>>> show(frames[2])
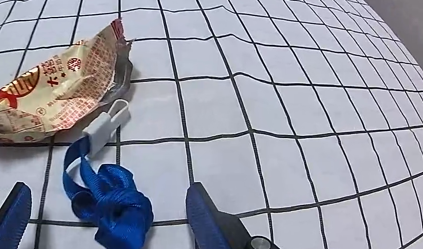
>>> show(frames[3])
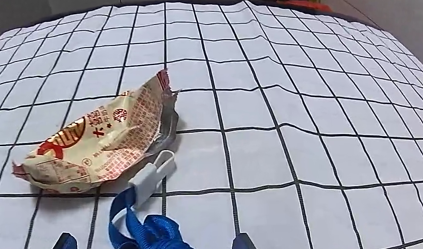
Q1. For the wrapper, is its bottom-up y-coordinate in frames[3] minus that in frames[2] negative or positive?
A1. negative

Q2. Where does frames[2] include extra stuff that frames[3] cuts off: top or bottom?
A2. bottom

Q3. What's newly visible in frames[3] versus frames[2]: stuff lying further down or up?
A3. up

